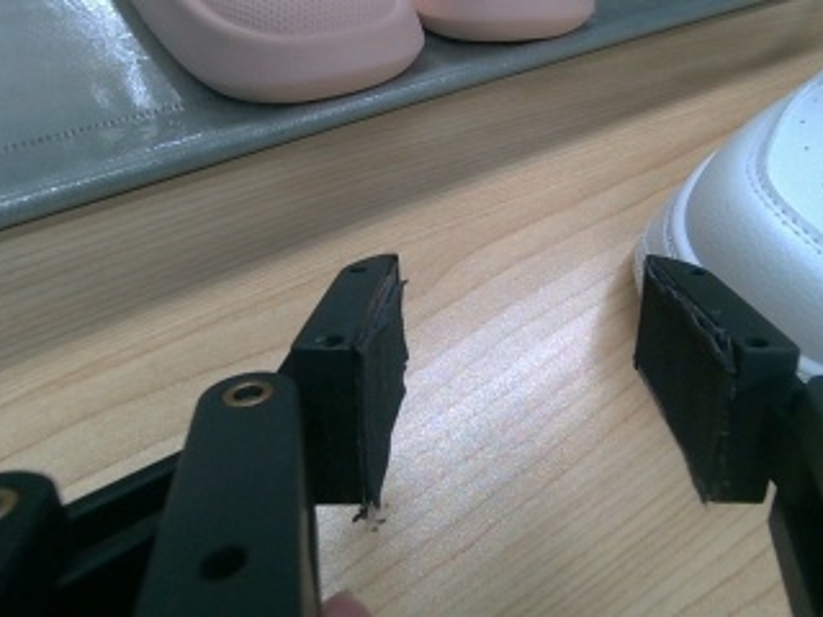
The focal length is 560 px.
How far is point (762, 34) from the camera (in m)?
0.297
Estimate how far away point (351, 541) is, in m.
0.129
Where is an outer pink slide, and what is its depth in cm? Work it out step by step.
Position in the image: (271, 50)
Edge pixels: (171, 51), (417, 51)
Apparent size = 417 − 171 = 246 px
True size ≈ 8.2 cm
Distance = focal length × true size ÷ apparent size = 560 × 8.2 ÷ 246 = 18.7 cm
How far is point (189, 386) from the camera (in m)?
0.142
